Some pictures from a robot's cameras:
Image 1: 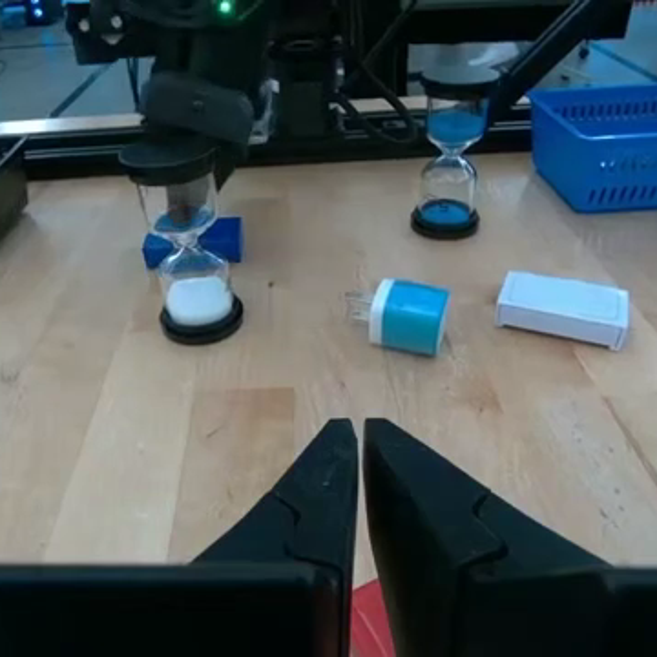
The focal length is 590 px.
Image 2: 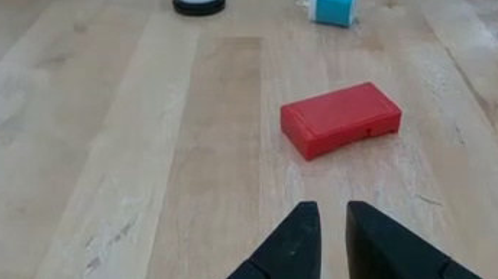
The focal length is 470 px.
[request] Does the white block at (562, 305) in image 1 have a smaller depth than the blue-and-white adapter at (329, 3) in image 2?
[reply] Yes
